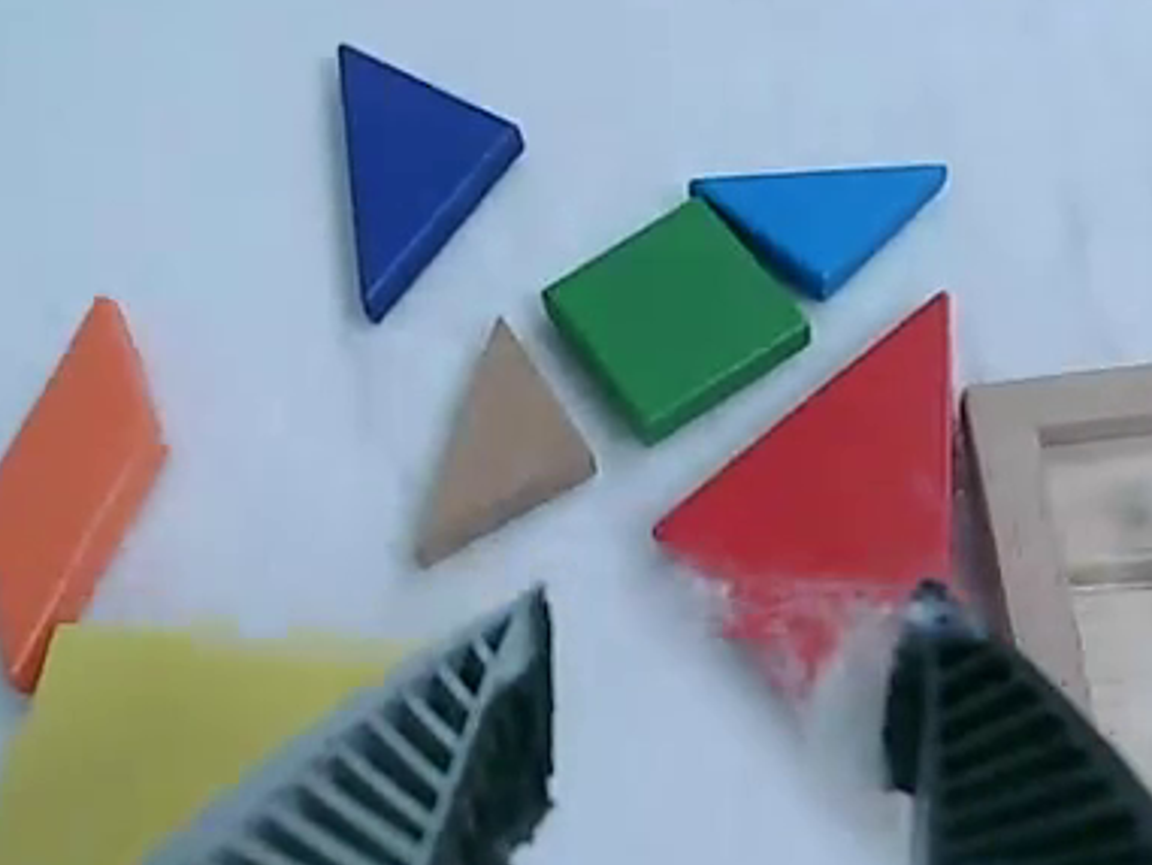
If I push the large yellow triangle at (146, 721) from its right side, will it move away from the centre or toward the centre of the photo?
Away from the centre.
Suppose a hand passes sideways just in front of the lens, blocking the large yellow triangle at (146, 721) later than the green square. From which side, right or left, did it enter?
Right.
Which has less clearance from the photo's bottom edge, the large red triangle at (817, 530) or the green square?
The large red triangle.
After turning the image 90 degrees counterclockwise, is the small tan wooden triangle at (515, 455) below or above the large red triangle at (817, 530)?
Below.
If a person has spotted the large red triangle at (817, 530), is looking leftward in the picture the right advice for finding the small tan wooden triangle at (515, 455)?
Yes.
